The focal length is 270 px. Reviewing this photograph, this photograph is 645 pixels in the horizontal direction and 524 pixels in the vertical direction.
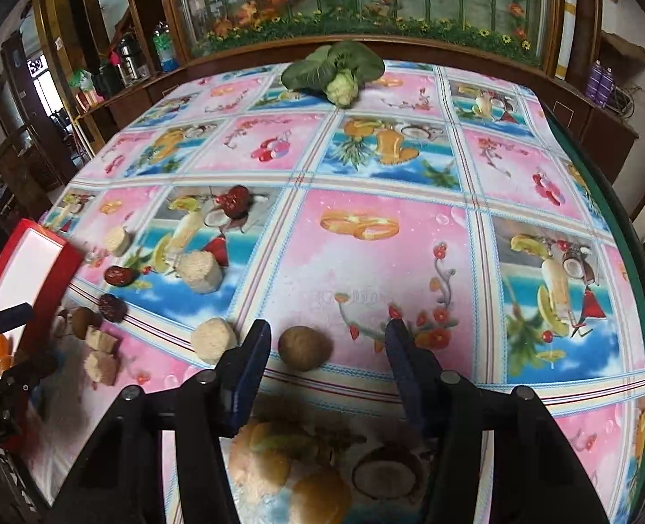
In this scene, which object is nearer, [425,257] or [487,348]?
[487,348]

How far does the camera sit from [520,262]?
0.503 feet

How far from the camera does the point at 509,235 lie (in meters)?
0.167

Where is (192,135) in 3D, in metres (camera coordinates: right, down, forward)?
(-0.181, -0.174, 0.311)

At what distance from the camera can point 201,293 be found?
0.163 metres

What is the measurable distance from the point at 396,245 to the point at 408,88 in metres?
0.302

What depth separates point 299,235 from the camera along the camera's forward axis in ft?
0.603

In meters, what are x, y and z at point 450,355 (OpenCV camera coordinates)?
(0.069, 0.051, 0.127)

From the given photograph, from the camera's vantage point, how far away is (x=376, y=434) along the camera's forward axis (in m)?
0.109

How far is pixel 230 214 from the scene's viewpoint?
0.193 meters

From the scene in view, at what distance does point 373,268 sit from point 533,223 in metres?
0.149

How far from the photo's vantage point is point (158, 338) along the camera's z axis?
0.148m

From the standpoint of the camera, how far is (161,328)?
0.499 feet

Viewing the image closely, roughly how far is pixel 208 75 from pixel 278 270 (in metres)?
1.425

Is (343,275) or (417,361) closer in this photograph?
(417,361)

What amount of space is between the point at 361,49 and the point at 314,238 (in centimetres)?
27.9

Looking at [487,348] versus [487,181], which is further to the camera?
[487,181]
